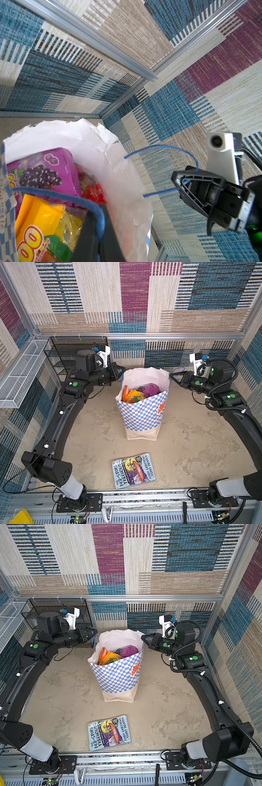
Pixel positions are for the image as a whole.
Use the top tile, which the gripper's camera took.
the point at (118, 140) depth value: 13.4 in
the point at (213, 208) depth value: 10.8 in
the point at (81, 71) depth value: 20.6 in
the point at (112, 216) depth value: 13.3 in
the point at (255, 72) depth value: 24.7 in
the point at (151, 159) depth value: 32.5 in
